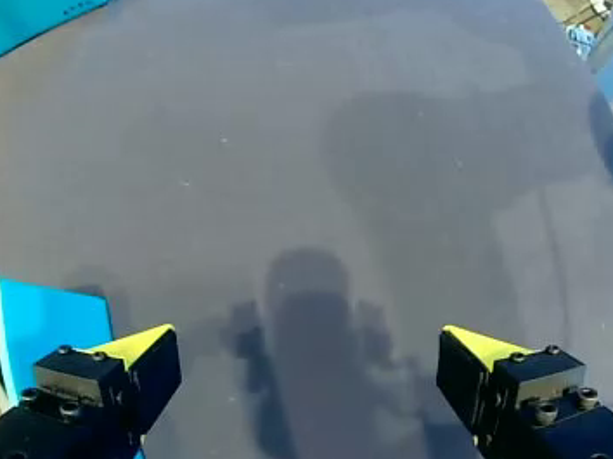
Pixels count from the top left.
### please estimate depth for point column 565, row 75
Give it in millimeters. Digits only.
359

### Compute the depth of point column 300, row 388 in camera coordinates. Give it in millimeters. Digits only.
289

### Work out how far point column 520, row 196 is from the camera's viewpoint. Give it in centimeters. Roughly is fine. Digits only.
32

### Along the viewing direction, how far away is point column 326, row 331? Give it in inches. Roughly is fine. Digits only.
12

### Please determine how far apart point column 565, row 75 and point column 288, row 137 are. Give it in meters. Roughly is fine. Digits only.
0.37

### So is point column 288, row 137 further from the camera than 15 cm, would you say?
yes

